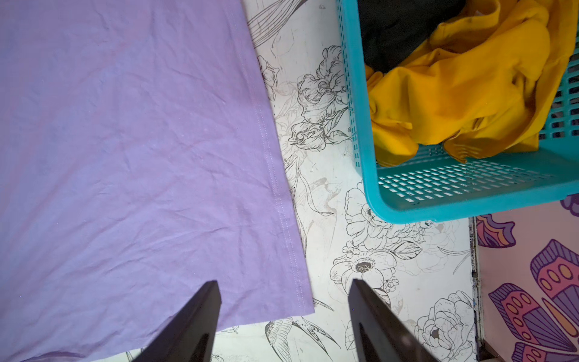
How far forward must the end effector still travel before its fingertips come level with the mustard-yellow shirt seen at (454, 87) (mm)? A rough figure will do. Just the number.
Answer:
146
my fingertips and the black shirt seen at (397, 28), less than 500 mm apart? Answer yes or no.
Answer:
Yes.
Measured only along the gripper's pointing direction, how far away from the fingertips is the teal lattice basket seen at (438, 201) (mm)? A rough figure will do. Just the number.
Answer:
108
What left-right shift would put the TCP in line with the teal lattice basket seen at (438, 201) (mm)? A rough figure will do.
Answer:
150 right
Which side would I find the mustard-yellow shirt seen at (454, 87) on relative to my fingers, left or right?
Answer:
right
